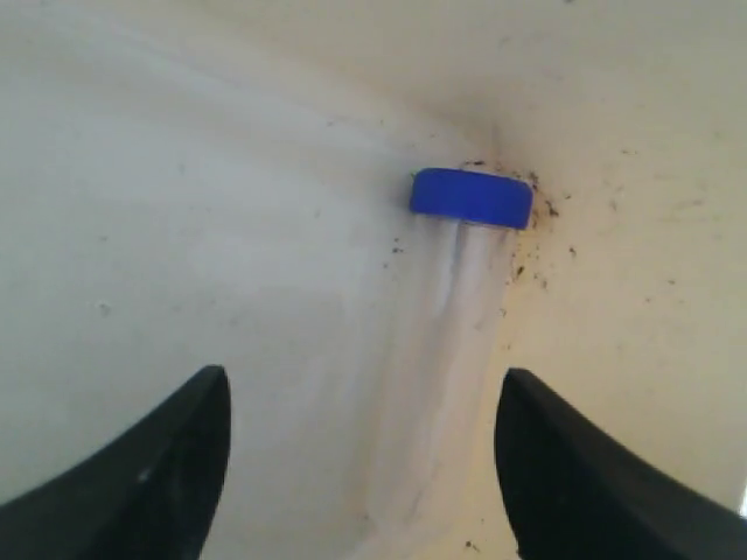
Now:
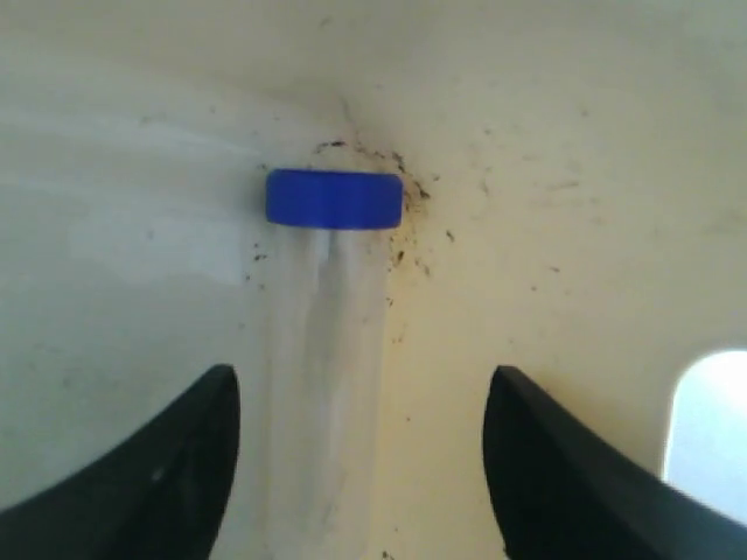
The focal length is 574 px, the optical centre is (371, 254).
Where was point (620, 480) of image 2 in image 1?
on the gripper
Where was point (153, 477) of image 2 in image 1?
on the gripper
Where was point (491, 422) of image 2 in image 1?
on the gripper
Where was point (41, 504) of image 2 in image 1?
on the gripper
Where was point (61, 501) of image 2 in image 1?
on the gripper
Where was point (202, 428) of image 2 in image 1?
on the gripper
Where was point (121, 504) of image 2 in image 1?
on the gripper
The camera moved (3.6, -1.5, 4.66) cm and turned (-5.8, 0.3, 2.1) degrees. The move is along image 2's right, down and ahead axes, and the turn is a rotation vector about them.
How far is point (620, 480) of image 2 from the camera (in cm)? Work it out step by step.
In image 1: it moves with the camera, so can't triangulate
Depth ~ 7.8 cm
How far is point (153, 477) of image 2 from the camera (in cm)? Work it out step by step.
In image 1: it moves with the camera, so can't triangulate
Depth ~ 7.6 cm
